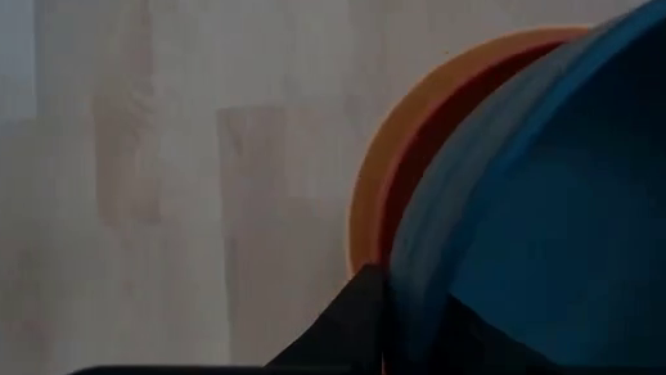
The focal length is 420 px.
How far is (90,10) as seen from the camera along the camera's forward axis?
0.30m

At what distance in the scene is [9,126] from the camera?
30.4cm

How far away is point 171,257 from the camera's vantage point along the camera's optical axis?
271 mm

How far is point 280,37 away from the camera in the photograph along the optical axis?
26.9cm

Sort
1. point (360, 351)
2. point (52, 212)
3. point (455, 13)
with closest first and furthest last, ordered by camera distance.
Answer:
point (360, 351) → point (455, 13) → point (52, 212)

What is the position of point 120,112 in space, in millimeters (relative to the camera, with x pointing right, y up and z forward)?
(-144, 51, 287)

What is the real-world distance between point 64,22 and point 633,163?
0.35 meters

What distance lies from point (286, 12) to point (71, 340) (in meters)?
0.26

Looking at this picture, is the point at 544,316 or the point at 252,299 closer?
the point at 544,316

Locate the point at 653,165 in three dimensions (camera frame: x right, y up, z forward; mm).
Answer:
(97, 7, 123)

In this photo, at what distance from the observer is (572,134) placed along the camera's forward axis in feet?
0.39

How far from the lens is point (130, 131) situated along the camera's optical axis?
28.4 cm

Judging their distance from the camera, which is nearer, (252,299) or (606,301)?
(606,301)

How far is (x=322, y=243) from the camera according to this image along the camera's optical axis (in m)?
0.25

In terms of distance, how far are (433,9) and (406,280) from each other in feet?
0.71

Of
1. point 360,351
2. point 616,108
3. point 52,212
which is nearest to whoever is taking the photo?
point 360,351

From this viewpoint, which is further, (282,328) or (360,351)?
(282,328)

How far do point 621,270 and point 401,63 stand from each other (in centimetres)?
16.7

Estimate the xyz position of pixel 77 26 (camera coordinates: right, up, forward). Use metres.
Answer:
(-0.178, 0.113, 0.299)

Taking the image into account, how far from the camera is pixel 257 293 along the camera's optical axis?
25.8 cm

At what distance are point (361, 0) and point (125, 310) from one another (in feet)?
0.82

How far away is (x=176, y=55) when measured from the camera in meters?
0.28

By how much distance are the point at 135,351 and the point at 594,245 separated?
270 mm
